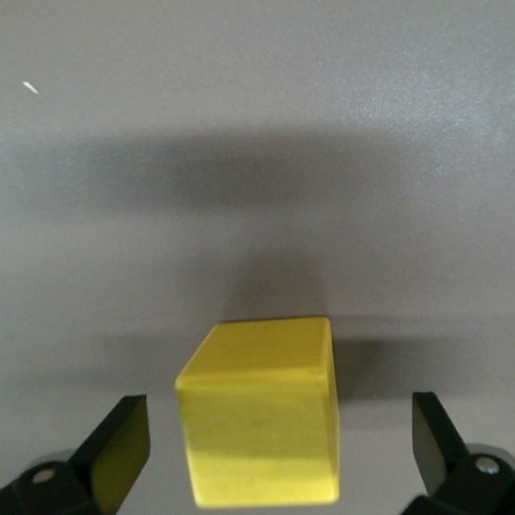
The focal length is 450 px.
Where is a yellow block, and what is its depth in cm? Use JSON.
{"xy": [256, 386], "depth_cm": 14.5}
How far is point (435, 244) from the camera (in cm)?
17.7
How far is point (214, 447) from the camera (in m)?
0.15
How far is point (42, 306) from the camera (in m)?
0.19
